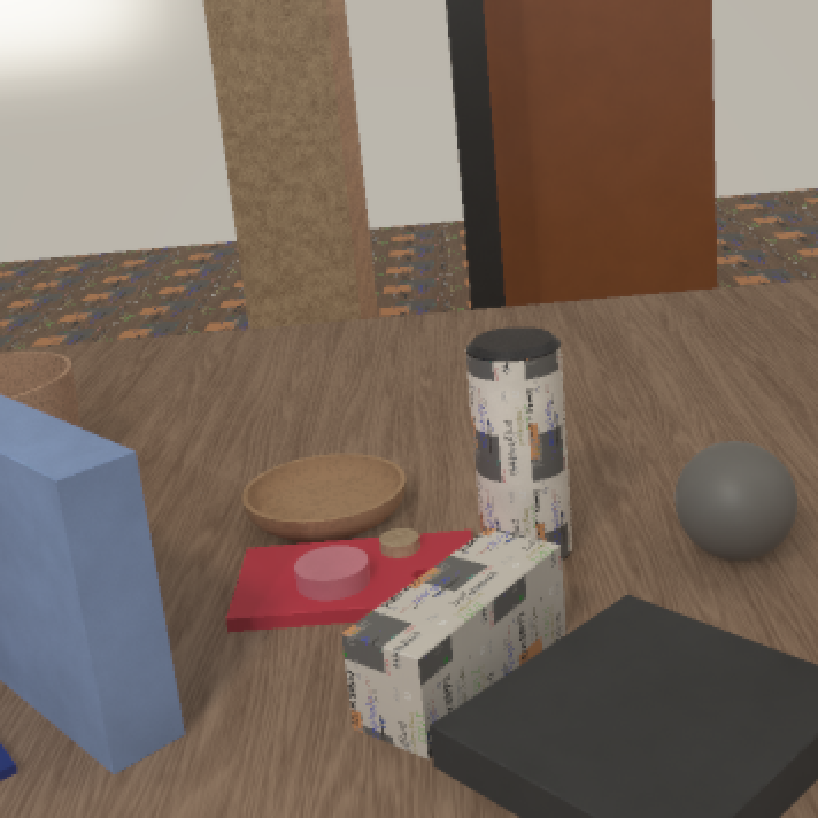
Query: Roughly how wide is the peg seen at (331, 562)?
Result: 4.2 cm.
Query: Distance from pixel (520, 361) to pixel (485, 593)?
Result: 13.7 cm.
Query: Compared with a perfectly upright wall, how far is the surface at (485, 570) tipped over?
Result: 90°.
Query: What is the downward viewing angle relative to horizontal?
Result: 20°.
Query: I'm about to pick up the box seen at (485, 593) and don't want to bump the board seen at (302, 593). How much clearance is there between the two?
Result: 0.8 cm.
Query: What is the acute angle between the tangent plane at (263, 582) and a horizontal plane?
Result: 0°.
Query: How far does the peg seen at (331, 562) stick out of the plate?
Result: 1.2 cm.
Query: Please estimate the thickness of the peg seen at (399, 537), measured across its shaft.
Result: 2.4 cm.
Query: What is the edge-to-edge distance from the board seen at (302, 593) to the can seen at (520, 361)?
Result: 0.5 cm.
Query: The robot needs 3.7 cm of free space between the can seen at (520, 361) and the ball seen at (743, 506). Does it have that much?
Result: Yes.
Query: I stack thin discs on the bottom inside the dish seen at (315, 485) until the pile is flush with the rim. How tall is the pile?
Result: 1.5 cm.
